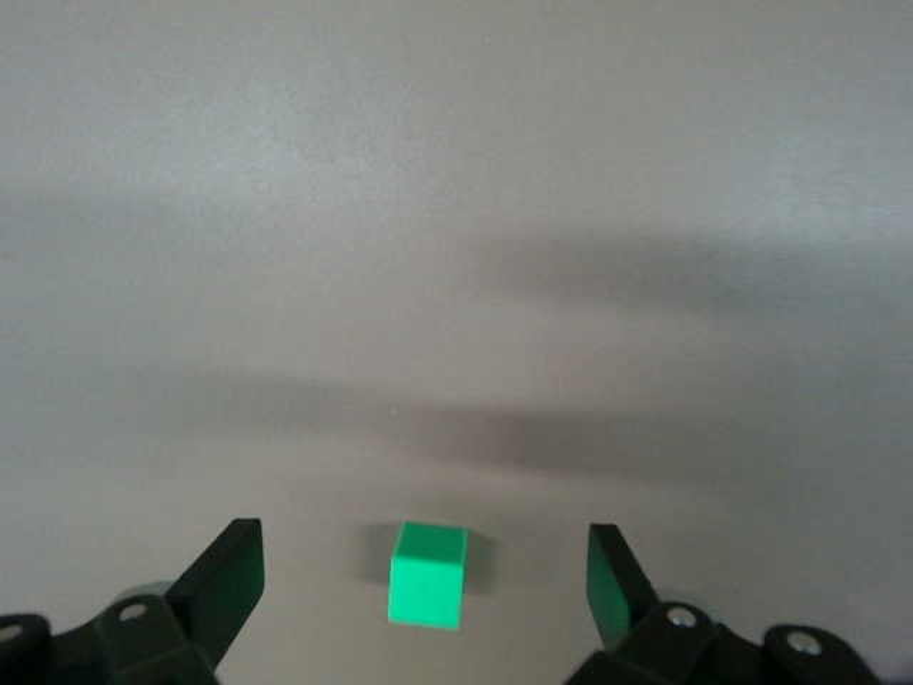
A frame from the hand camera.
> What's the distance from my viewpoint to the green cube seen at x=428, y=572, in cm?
26.6 cm
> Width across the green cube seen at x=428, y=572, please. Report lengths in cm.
3.6 cm
